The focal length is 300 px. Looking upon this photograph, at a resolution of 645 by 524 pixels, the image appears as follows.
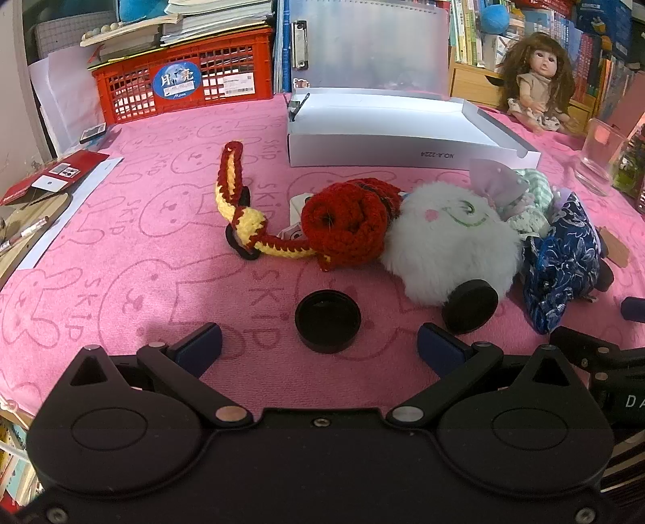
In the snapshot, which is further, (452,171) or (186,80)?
(186,80)

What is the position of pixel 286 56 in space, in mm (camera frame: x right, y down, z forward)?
(-67, -380, 486)

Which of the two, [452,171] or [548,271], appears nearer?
[548,271]

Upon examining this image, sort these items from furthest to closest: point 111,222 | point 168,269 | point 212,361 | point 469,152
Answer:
point 469,152 > point 111,222 > point 168,269 > point 212,361

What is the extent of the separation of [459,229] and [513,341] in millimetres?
77

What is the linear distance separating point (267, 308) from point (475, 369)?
0.392 ft

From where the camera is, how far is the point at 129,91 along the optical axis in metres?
0.46

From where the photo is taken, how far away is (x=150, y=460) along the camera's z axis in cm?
4.0

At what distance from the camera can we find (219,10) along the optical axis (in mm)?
383

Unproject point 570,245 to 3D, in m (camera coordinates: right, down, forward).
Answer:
(0.155, -0.006, 0.139)

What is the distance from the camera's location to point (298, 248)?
188mm

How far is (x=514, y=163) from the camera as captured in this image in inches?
11.27

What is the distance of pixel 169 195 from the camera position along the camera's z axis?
0.851ft

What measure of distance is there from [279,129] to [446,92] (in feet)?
1.29

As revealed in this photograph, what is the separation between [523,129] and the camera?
451mm

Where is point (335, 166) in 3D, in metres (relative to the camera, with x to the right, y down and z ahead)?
(0.014, -0.088, 0.291)

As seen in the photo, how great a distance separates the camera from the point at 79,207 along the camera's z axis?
0.834 ft

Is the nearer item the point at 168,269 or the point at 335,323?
the point at 335,323

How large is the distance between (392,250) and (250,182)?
0.17 meters

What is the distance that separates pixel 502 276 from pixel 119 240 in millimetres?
282

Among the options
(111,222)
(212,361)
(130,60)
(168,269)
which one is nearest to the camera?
(212,361)

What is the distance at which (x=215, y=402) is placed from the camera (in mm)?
63

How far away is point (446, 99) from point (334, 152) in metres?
0.32
